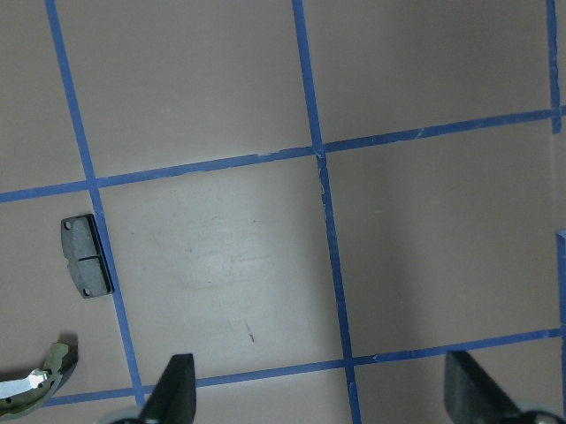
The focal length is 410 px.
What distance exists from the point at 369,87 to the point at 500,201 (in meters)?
0.182

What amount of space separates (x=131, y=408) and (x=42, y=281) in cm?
17.6

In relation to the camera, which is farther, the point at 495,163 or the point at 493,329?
the point at 493,329

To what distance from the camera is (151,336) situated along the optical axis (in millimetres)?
459

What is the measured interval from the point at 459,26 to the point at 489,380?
0.382 metres

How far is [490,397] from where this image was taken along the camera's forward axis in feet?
0.372

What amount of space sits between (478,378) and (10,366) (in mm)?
521

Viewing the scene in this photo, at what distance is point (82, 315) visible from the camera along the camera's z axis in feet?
1.493

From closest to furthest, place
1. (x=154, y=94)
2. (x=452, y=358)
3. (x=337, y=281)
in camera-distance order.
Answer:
(x=452, y=358)
(x=154, y=94)
(x=337, y=281)

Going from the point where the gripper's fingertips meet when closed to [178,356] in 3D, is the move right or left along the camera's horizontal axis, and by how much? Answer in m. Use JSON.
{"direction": "left", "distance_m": 0.049}

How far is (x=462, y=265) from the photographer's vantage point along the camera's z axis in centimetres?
44.2

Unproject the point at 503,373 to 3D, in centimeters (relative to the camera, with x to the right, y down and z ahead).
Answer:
(24.6, 18.0, 46.1)

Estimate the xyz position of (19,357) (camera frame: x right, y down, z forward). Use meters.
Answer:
(-0.301, 0.163, 0.463)

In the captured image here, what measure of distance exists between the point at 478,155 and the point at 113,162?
1.242ft

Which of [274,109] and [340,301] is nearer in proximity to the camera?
[274,109]

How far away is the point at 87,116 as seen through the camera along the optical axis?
16.55 inches

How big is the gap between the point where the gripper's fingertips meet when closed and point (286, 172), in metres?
0.286

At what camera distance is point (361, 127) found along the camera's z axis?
0.420 metres

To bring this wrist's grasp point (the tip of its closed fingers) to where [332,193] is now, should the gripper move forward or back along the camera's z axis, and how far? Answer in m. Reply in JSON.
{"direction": "forward", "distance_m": 0.271}

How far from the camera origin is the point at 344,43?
0.407m

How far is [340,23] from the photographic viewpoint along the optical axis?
0.404 metres

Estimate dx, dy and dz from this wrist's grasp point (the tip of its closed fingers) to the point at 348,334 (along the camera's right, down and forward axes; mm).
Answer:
(57, 77, 296)

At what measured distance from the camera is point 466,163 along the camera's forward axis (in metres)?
0.425

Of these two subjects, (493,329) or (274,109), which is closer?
(274,109)

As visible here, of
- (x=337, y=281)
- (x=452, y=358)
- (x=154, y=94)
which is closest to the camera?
(x=452, y=358)

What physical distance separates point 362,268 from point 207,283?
169mm

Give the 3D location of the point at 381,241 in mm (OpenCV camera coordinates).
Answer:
(103, 30, 439)
